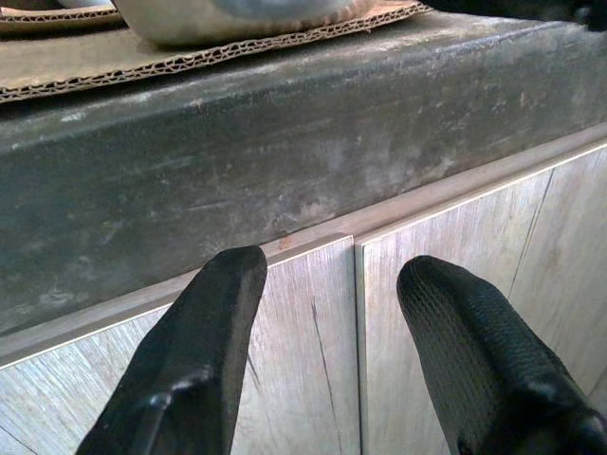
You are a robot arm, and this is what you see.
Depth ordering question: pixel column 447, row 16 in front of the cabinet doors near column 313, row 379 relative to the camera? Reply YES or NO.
YES
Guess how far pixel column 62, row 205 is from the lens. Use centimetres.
Approx. 14.0 centimetres
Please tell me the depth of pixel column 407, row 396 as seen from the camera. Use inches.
Approx. 13.9 inches
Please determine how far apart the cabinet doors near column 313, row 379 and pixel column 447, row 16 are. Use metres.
Approx. 0.245 metres
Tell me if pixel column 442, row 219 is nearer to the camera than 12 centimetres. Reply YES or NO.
NO
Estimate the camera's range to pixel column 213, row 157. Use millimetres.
Approx. 155 millimetres
